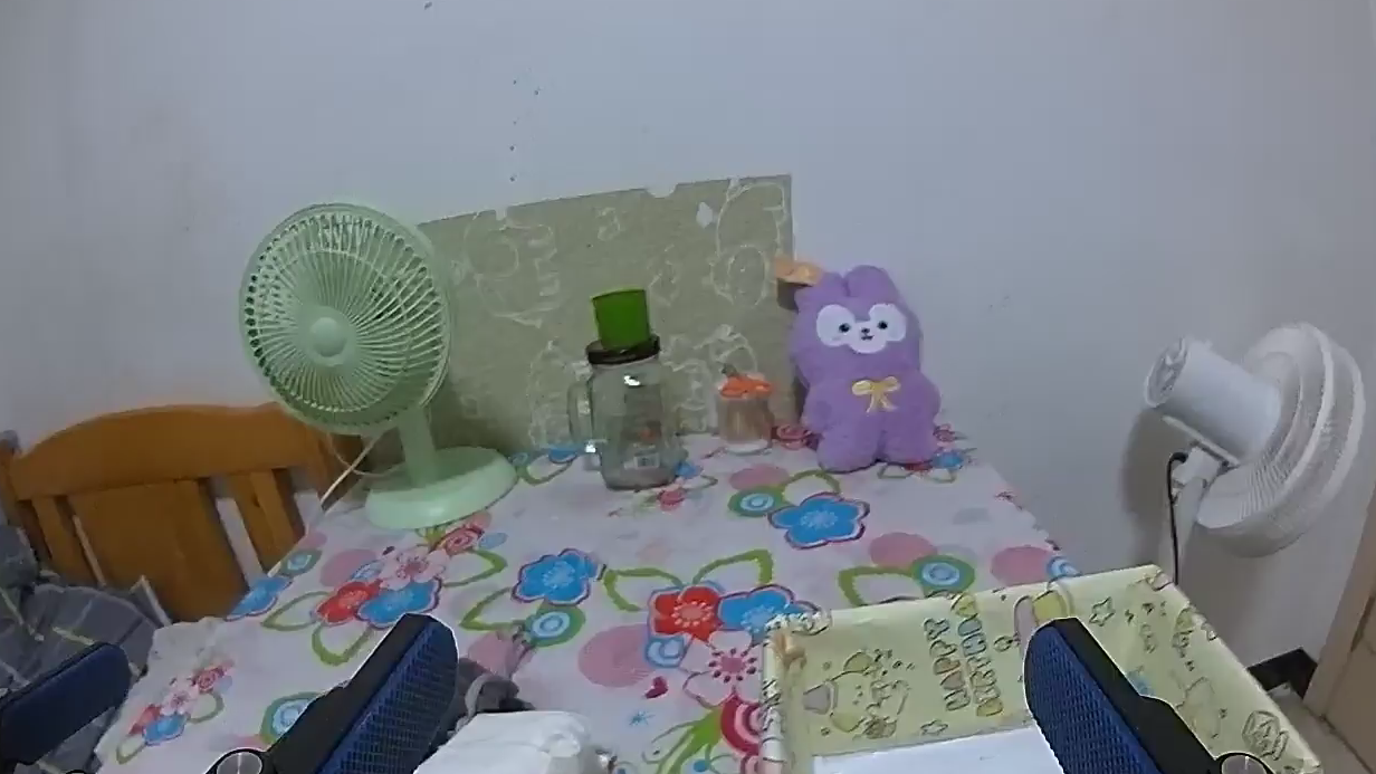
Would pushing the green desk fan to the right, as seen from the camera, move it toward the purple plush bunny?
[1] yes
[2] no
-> 1
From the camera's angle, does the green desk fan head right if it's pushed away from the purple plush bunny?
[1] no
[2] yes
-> 1
